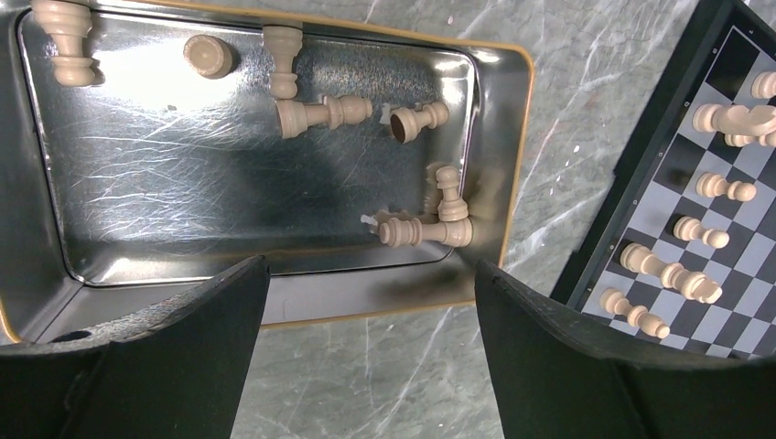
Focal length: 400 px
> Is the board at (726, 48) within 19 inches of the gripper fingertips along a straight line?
Yes.
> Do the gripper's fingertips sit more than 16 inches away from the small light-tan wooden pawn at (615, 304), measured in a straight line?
No.
